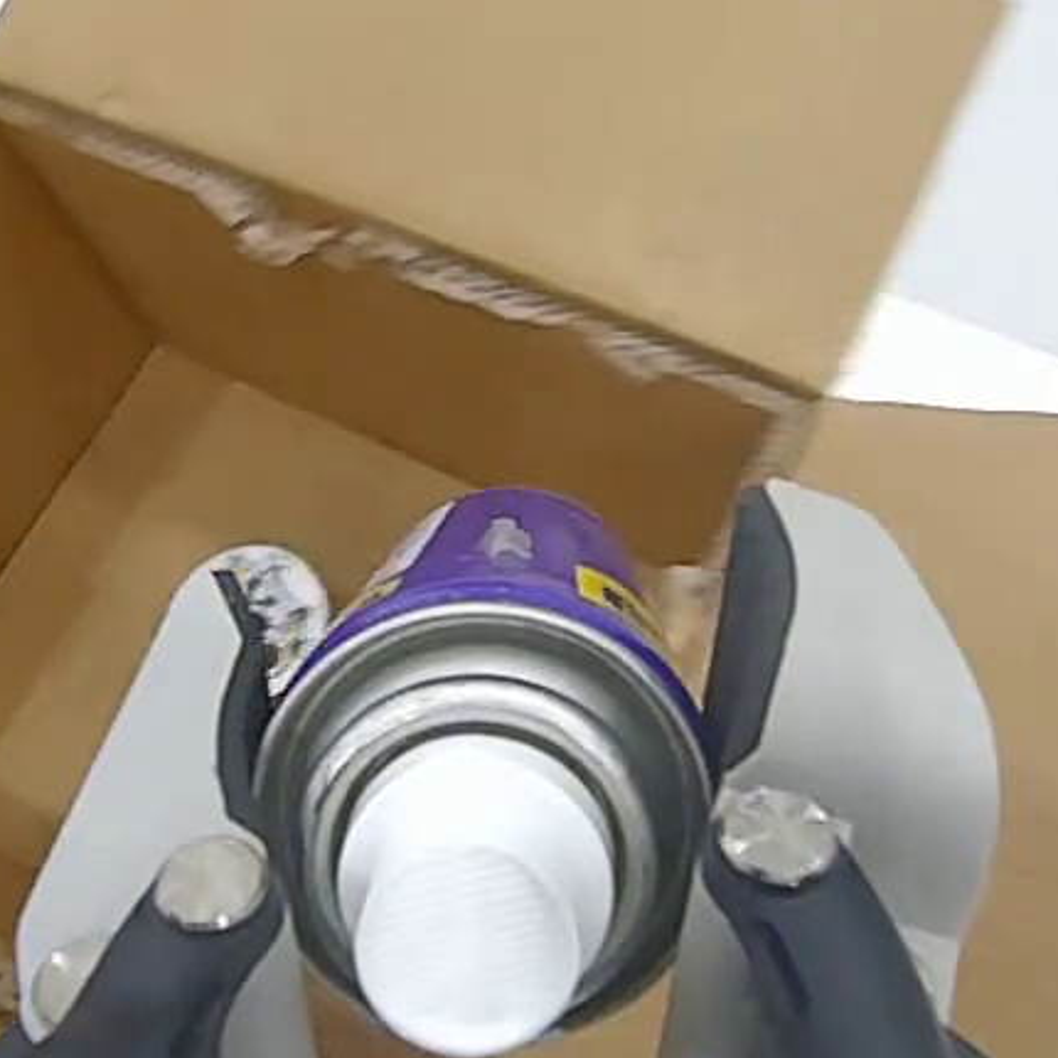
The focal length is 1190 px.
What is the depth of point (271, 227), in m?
0.366
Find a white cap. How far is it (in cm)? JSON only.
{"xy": [471, 877], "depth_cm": 8.4}
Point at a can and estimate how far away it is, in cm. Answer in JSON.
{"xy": [515, 623], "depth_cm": 10.2}
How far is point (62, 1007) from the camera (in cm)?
8.2
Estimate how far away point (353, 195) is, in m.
0.341
